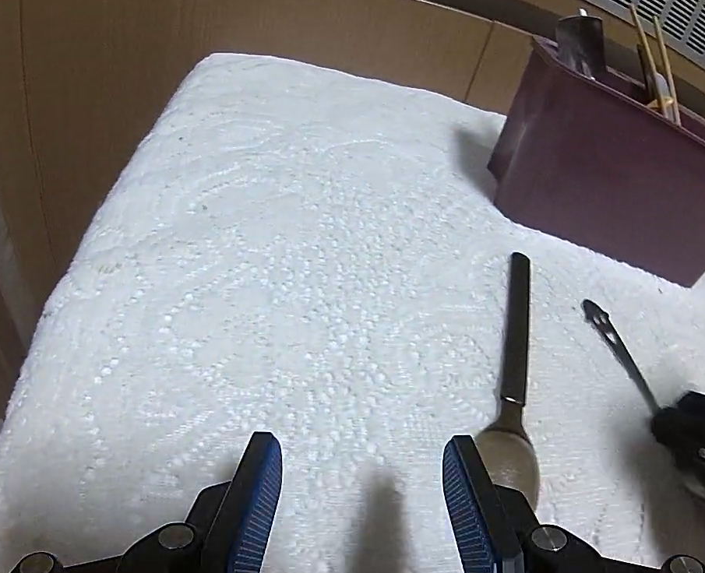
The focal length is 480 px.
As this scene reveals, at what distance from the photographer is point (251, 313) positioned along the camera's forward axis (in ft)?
0.615

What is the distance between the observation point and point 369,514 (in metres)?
0.141

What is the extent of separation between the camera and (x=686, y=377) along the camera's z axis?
225mm

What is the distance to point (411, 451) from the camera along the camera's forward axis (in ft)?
0.526

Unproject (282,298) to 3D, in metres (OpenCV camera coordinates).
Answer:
(-0.029, 0.005, 0.197)

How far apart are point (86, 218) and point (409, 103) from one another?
0.380m

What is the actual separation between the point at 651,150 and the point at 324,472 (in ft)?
0.816

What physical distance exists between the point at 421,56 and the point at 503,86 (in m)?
0.085

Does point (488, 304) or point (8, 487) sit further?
point (488, 304)

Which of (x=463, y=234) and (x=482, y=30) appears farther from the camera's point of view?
(x=482, y=30)

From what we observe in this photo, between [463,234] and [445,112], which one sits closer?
[463,234]

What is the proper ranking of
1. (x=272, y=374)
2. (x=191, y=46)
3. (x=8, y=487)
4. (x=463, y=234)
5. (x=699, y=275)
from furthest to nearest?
1. (x=191, y=46)
2. (x=699, y=275)
3. (x=463, y=234)
4. (x=272, y=374)
5. (x=8, y=487)

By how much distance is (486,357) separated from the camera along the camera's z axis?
20.0 cm

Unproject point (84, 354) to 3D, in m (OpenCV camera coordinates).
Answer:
(-0.099, 0.024, 0.155)

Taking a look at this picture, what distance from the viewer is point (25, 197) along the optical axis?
46.2 centimetres

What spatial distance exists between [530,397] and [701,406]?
83 millimetres

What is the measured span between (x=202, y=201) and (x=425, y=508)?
0.174m

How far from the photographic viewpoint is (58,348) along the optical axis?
154mm

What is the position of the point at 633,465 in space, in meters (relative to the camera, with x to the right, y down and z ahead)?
(0.124, 0.077, 0.174)

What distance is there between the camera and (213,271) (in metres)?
0.198

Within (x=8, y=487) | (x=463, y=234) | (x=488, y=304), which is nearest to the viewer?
(x=8, y=487)

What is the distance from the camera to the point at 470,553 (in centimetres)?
8.4

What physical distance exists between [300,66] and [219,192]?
0.679 feet
